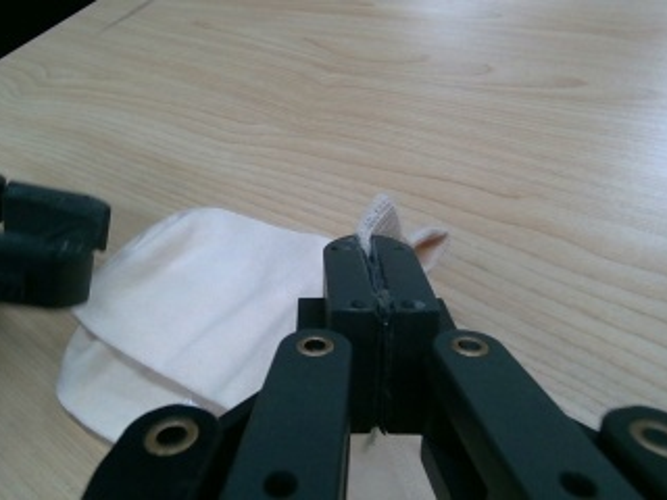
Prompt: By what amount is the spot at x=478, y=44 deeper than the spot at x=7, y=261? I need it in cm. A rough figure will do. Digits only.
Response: 14

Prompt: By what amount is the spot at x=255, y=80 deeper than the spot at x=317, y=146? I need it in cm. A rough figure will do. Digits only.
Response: 6

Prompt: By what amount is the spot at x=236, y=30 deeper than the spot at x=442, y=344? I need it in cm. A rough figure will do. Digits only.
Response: 29

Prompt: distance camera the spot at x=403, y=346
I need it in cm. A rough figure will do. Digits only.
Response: 8

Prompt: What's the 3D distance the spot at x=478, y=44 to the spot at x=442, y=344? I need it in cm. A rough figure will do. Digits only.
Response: 27

